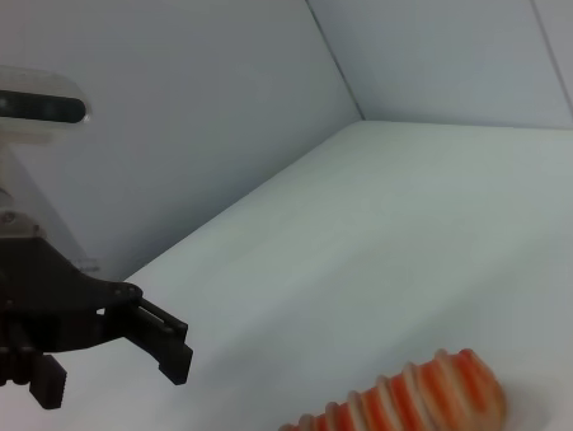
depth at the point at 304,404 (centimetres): 52.2
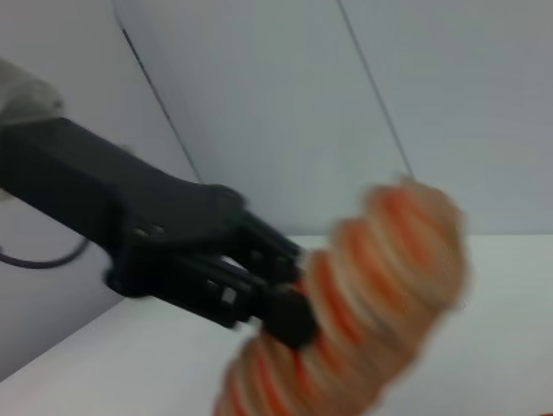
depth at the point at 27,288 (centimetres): 94.7
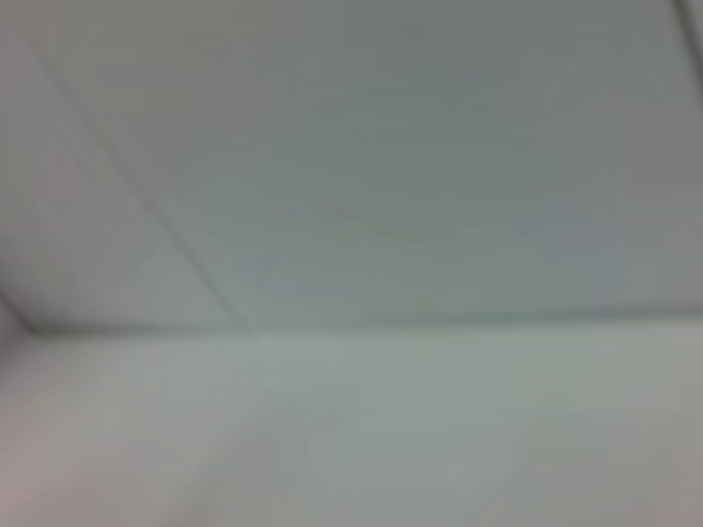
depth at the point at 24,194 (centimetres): 73.8
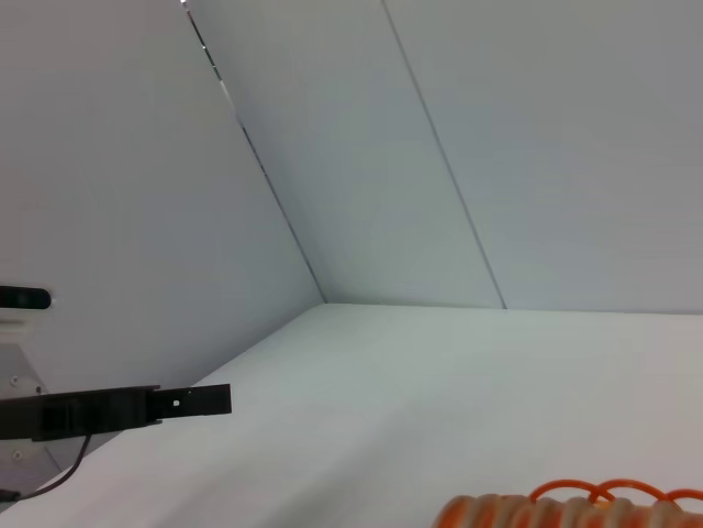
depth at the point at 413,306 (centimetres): 83.7
